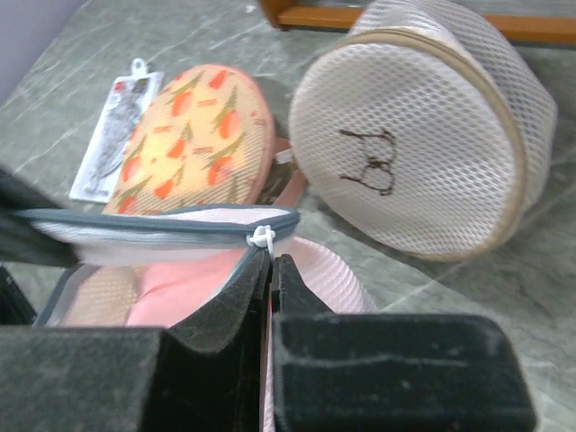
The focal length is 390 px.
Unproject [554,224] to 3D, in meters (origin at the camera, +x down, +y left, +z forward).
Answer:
(0.006, -0.192, 0.277)

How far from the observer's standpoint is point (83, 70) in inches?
21.94

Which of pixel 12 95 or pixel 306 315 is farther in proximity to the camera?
pixel 12 95

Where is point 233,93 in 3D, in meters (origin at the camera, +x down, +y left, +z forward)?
(-0.118, 0.052, 0.373)

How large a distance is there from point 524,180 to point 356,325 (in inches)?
7.99

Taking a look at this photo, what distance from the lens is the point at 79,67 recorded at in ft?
1.849

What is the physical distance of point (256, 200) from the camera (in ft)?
1.137

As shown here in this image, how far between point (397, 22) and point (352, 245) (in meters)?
0.171

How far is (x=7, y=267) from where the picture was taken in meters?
0.477

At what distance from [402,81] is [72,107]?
1.617ft

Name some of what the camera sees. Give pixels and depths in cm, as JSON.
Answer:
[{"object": "lid", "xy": [162, 225], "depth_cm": 13.6}]

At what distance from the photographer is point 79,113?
52.7 centimetres

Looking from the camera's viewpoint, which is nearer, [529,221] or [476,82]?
[476,82]

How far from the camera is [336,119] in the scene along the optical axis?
0.819 ft

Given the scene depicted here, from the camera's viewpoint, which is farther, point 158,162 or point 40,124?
point 40,124

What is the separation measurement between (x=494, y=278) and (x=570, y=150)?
113 millimetres

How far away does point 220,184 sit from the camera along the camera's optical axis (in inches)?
13.56

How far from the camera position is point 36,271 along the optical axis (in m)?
0.455
